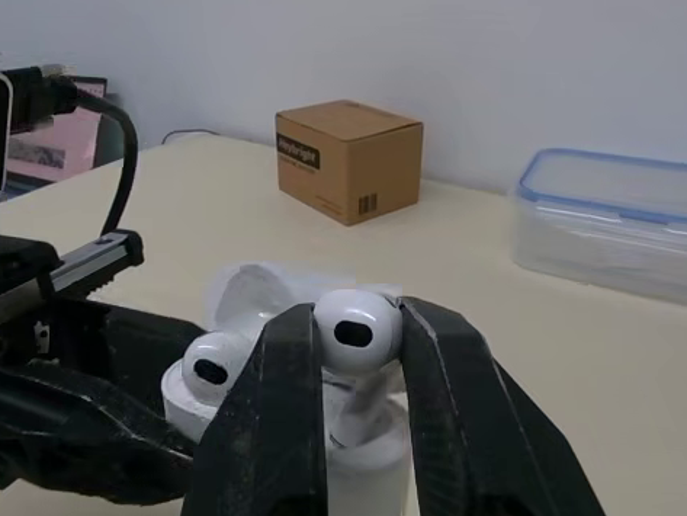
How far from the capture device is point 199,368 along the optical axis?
4.08 inches

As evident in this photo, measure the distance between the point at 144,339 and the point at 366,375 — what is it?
0.242 feet

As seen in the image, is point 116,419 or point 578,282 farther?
point 578,282

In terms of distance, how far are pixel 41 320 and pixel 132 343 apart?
0.027m

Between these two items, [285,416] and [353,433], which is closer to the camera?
[285,416]

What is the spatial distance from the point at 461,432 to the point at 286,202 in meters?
0.632

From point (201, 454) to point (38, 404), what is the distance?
0.228ft

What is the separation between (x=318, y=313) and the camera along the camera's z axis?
0.095m

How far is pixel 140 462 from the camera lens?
0.104 m

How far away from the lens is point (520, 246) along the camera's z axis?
0.540m

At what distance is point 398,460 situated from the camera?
0.106 metres

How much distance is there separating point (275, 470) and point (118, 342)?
104mm

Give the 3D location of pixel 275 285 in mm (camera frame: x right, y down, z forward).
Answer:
(-14, 5, 112)

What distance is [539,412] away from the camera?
69 mm

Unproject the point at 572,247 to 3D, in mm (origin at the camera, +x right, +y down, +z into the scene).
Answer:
(208, -9, 529)

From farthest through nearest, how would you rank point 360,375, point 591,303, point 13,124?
point 591,303 > point 13,124 > point 360,375

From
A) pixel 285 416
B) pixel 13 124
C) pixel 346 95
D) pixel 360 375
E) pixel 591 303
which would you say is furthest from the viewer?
pixel 346 95

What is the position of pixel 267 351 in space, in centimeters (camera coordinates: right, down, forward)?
(-1.1, 1.3, 7.8)

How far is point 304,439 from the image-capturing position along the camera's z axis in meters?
0.063

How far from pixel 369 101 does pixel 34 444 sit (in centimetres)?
72.9

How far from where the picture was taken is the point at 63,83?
162 mm

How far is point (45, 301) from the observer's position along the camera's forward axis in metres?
0.151

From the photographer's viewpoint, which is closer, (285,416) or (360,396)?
(285,416)
